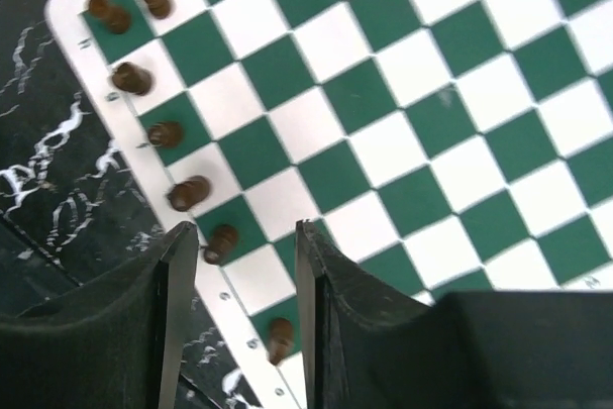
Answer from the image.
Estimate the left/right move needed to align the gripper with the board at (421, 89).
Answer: Close to 0.10 metres right.
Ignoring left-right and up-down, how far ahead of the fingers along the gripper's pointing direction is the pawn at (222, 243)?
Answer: About 0.06 metres along the axis.
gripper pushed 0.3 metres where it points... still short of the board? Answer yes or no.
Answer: No.
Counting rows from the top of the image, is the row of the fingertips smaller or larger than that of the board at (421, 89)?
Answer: The row number is larger for the fingertips.
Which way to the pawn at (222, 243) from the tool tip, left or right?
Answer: The pawn at (222, 243)? left.
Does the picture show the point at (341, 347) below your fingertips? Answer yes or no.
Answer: Yes.
